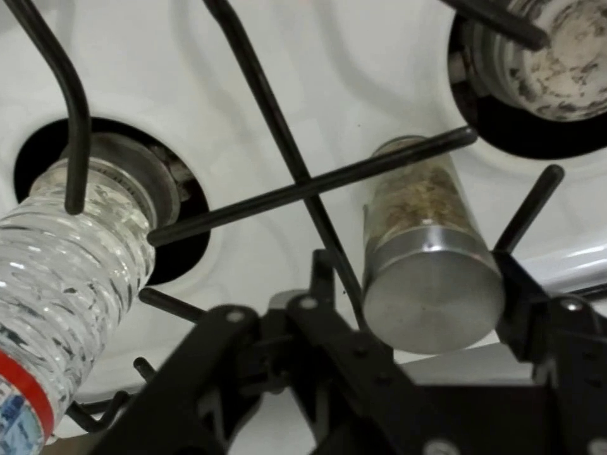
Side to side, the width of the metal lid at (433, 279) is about 1.6 inches.
